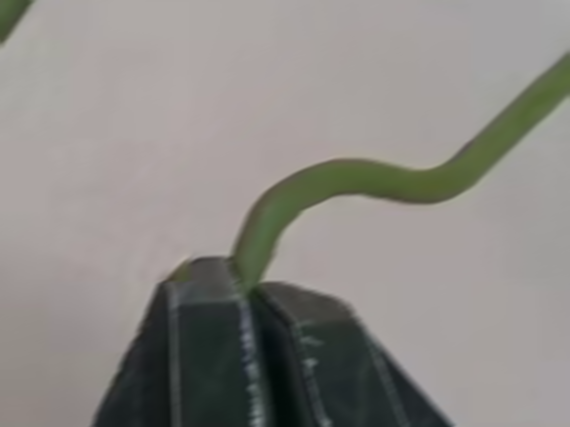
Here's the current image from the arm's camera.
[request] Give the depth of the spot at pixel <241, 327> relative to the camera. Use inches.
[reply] approximately 3.0 in
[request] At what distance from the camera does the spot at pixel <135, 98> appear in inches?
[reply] approximately 8.1 in
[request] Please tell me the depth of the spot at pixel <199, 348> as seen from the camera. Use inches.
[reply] approximately 2.8 in
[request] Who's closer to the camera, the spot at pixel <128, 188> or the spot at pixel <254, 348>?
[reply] the spot at pixel <254, 348>
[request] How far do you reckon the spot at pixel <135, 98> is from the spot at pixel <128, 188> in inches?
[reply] approximately 0.9 in
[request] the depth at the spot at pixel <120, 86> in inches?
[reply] approximately 8.0 in
